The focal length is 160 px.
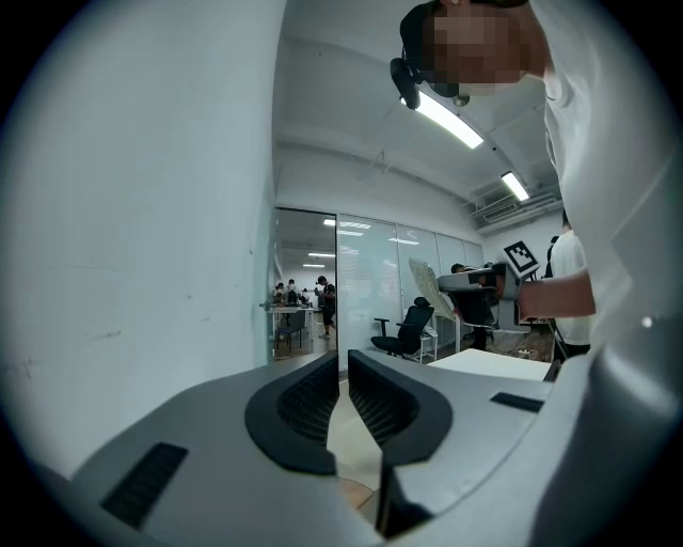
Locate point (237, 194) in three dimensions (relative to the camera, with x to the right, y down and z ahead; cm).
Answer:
(-56.1, -40.4, 70.8)

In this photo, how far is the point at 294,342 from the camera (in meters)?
3.434

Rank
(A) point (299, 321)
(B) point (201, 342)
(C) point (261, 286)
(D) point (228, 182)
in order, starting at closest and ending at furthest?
(B) point (201, 342)
(D) point (228, 182)
(C) point (261, 286)
(A) point (299, 321)

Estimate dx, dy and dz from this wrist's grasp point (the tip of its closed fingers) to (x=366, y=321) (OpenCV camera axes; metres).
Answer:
(0.336, 0.708, 2.306)

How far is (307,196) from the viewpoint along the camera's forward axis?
7.579 ft

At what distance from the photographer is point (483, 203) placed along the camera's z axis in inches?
134.51

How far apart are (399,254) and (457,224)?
2263 mm

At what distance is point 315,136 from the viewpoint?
197.4cm

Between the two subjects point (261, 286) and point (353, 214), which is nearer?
point (261, 286)

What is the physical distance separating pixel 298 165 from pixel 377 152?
1.345 m

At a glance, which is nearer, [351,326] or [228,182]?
[228,182]

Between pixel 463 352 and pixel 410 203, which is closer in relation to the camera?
pixel 463 352

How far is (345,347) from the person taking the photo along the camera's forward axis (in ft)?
7.328

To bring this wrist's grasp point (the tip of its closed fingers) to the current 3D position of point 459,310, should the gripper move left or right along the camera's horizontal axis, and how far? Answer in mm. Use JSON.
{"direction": "right", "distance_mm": 203}

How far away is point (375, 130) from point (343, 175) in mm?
909

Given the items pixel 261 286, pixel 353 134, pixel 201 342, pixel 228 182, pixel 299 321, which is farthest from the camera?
pixel 299 321

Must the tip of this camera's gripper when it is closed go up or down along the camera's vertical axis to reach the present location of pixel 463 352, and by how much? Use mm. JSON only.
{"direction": "down", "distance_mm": 395}

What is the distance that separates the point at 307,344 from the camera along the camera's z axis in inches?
131.04

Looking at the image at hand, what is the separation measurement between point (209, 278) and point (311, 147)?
2.824 meters

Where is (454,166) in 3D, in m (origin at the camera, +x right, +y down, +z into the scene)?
(2.205, -2.128, 2.523)

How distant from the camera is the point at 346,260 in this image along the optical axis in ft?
7.962

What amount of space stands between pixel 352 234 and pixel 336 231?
26.9 centimetres

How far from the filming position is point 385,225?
2778mm

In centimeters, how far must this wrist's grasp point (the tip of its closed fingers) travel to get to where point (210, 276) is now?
65.3

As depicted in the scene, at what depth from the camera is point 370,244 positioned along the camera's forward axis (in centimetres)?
262.2

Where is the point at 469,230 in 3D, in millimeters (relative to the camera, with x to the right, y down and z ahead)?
(3486, -1165, 3779)

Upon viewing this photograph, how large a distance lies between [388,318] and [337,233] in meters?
1.611
